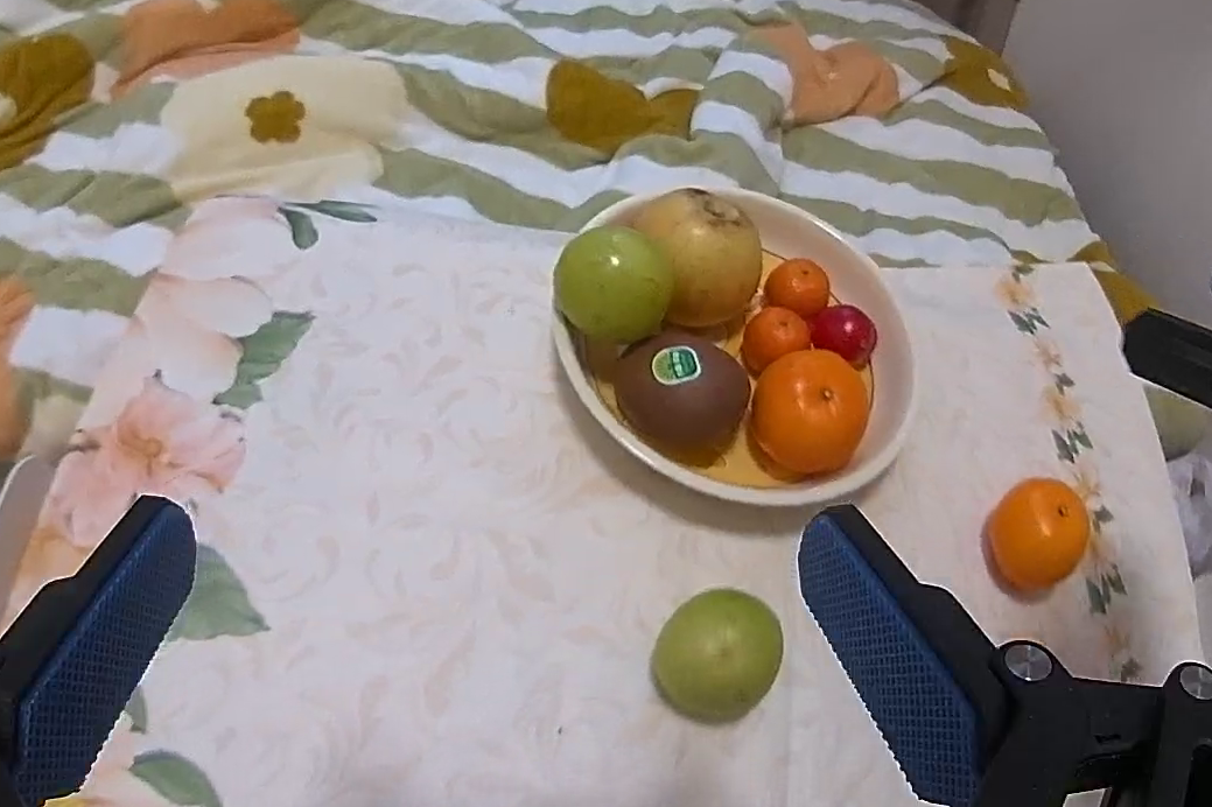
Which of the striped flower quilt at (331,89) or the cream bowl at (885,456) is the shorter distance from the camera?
the cream bowl
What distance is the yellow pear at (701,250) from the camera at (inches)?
around 13 in
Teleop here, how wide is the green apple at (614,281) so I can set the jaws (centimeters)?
around 6 cm
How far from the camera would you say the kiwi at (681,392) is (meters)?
around 0.31 m
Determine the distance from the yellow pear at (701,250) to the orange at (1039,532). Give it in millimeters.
around 229 mm
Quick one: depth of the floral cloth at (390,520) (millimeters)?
around 310 mm
